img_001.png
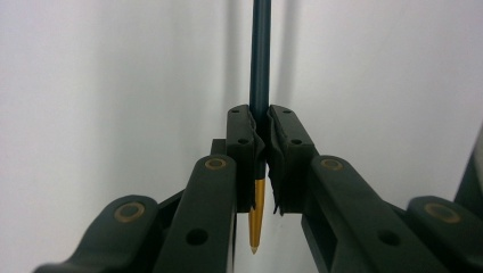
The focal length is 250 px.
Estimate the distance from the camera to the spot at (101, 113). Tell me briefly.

Close to 136 millimetres.

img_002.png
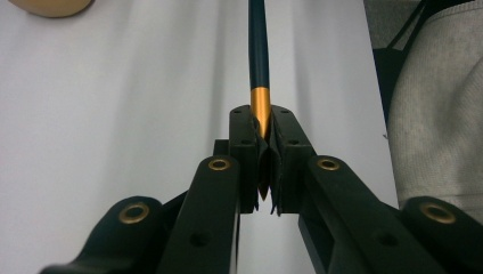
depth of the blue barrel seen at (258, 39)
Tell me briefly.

About 115 millimetres.

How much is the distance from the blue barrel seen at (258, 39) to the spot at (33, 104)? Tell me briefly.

Roughly 175 millimetres.

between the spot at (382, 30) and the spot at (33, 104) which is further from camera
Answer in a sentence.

The farther one is the spot at (382, 30).

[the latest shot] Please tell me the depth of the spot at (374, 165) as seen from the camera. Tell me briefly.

Depth: 162 millimetres.

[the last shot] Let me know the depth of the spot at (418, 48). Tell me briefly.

Somewhere near 237 millimetres.

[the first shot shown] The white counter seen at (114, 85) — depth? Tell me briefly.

132 millimetres.

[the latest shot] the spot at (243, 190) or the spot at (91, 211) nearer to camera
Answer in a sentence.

That would be the spot at (243, 190).

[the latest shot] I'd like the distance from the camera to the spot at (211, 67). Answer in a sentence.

It's roughly 192 millimetres from the lens.

